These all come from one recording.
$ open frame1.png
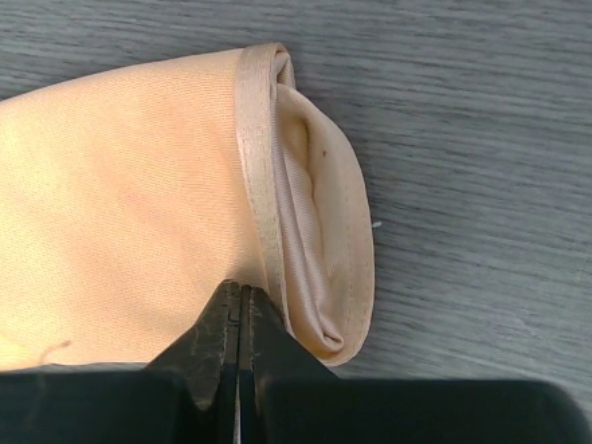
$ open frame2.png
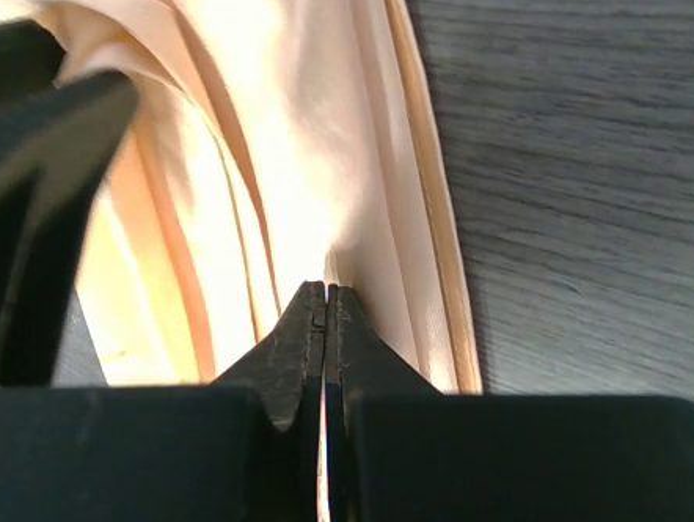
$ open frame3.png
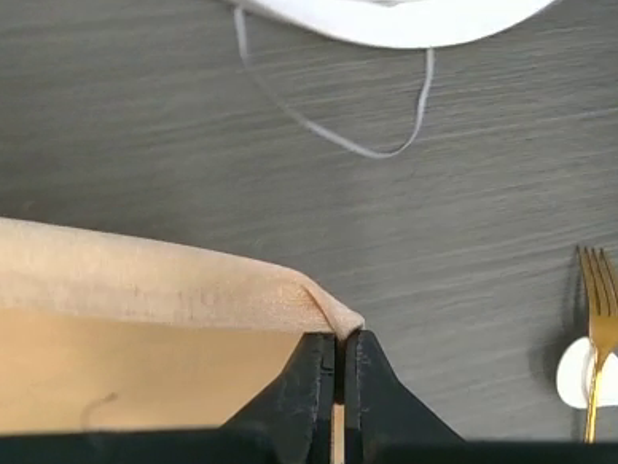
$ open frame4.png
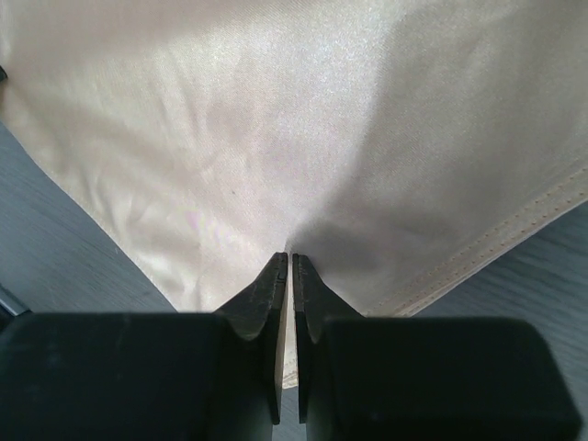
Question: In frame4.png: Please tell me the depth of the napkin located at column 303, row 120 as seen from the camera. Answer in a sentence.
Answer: I'd say 5.0 inches.

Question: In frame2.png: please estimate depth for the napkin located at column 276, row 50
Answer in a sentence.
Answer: That's 4.9 inches.

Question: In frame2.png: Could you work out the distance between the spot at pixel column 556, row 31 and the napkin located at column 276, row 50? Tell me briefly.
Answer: Close to 2.2 inches.

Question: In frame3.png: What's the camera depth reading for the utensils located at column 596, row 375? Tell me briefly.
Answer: Somewhere near 14.4 inches.

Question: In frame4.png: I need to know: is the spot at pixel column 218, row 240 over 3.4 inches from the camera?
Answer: yes

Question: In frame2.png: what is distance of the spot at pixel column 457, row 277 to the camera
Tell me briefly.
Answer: Close to 5.3 inches.

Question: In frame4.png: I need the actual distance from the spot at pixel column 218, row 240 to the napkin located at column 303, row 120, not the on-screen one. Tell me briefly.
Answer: About 3.1 inches.

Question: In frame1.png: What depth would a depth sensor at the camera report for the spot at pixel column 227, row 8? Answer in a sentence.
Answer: The spot at pixel column 227, row 8 sits about 5.7 inches away.

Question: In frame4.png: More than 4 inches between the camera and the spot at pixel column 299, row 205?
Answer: yes

